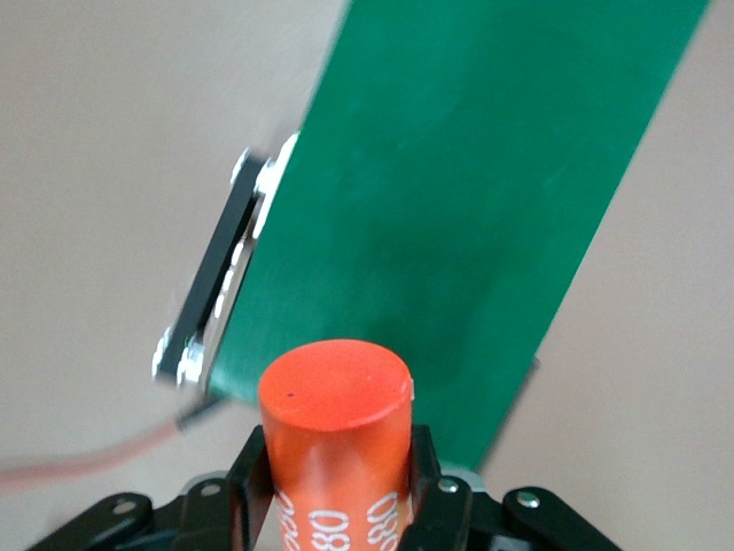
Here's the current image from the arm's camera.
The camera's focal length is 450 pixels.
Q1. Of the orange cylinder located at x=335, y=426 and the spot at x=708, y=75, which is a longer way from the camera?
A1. the spot at x=708, y=75

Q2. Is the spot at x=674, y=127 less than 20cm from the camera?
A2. no

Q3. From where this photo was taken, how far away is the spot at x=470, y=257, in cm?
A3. 21.2cm

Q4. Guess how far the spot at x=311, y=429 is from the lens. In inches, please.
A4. 4.5in

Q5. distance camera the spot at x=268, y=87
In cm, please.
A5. 25.7cm

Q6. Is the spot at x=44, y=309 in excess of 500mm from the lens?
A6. no

